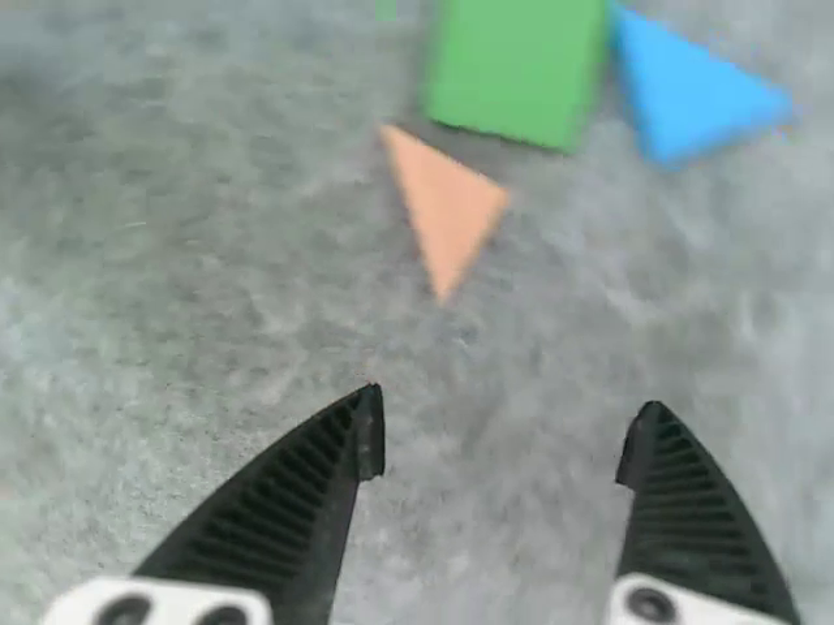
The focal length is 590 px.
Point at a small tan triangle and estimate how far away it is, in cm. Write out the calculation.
Position in the image: (447, 207)
Edges: (409, 213), (497, 184)
Apparent size = √((497 - 409)² + (213 - 184)²) = 93 px
True size ≈ 2.4 cm
Depth = focal length · true size / apparent size = 590 · 2.4 / 93 = 15.2 cm
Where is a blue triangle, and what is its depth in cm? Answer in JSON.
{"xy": [684, 89], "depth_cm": 13.5}
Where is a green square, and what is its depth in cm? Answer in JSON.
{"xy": [517, 65], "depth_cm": 13.3}
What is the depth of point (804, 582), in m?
0.221
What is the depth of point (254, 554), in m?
0.085
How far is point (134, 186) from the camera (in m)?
0.150
